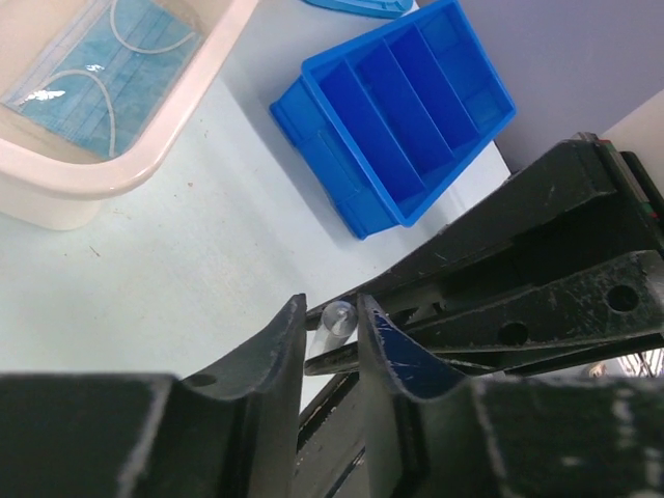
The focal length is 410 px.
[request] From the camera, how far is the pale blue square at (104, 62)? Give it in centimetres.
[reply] 36.5 cm
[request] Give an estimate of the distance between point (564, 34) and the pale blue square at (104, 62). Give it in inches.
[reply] 25.9 in
